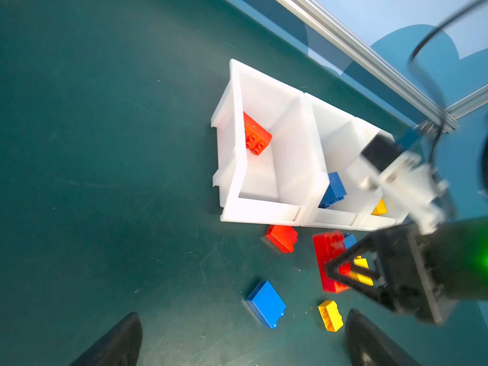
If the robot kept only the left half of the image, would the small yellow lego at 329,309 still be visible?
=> No.
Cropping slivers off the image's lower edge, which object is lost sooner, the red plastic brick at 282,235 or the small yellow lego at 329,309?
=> The small yellow lego.
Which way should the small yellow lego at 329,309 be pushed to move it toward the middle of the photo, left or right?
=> Left.
